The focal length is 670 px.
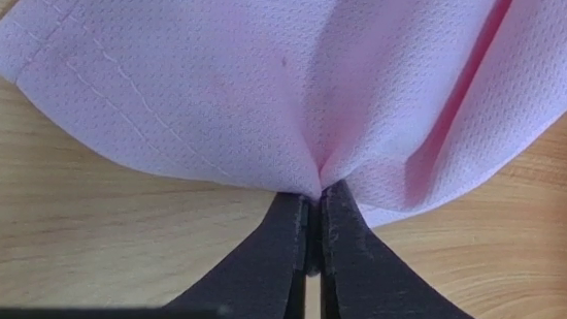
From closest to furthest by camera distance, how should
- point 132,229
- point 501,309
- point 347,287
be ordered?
point 347,287
point 132,229
point 501,309

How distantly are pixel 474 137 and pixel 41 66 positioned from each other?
8.9cm

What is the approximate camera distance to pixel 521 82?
137 millimetres

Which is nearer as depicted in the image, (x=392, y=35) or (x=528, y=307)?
(x=392, y=35)

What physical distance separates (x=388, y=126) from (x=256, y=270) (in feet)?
0.194

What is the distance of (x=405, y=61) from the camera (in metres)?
0.137

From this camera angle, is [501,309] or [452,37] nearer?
[452,37]

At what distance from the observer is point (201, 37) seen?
128mm

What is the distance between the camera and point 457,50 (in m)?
0.138

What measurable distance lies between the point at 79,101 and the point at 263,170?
3.9 cm

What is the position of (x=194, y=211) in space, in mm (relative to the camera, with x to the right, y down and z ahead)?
(-20, 11, 152)

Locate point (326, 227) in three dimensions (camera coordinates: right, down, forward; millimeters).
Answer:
(7, 11, 112)

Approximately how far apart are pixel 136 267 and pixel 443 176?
7.2 cm

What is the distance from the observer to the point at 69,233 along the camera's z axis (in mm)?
145

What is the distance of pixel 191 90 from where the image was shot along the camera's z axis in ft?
0.435

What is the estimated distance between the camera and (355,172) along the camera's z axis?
14.7 centimetres

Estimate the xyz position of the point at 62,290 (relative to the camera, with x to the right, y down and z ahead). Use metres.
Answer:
(-0.048, 0.028, 0.152)

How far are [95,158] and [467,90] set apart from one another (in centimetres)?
8.0

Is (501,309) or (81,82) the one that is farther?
(501,309)

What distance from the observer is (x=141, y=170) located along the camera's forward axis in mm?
141

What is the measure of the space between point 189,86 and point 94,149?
0.023 meters

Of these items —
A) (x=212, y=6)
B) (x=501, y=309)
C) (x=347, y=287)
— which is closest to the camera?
(x=347, y=287)

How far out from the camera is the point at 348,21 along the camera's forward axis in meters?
0.136
